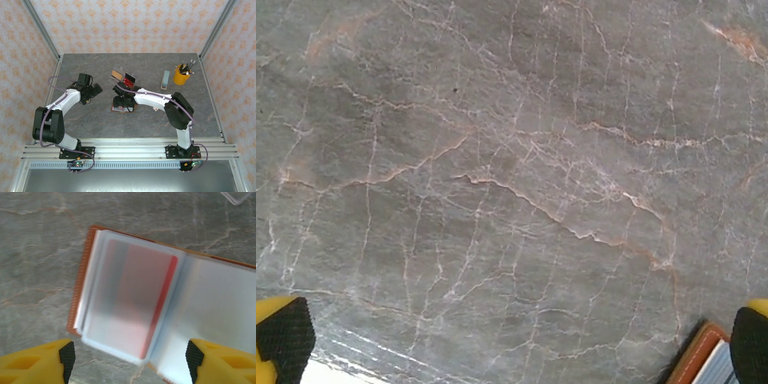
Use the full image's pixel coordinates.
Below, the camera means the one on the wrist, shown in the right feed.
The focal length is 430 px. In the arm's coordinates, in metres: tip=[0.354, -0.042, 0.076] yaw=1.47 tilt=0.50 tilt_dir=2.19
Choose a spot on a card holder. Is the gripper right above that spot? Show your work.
Card holder: at (695, 383)
Where the gripper would land: (454, 235)
Error right in the image ≈ 0.108 m
Error up in the image ≈ -0.084 m
Image right, in the arm's axes = (cos(yaw), sin(yaw)) = (cos(1.47), sin(1.47)) = (0.101, 0.995)
Image up, in the arm's axes = (-sin(yaw), cos(yaw)) = (-0.995, 0.101)
Move = error right × image right + error up × image up = 0.108 × (0.101, 0.995) + (-0.084) × (-0.995, 0.101) = (0.094, 0.099) m
Target = tip + move = (0.354, -0.042) + (0.094, 0.099) = (0.448, 0.057) m
Length of the move = √(0.094² + 0.099²) = 0.137 m
Lined up (within 0.02 m)? 0.137 ≥ 0.02, so no
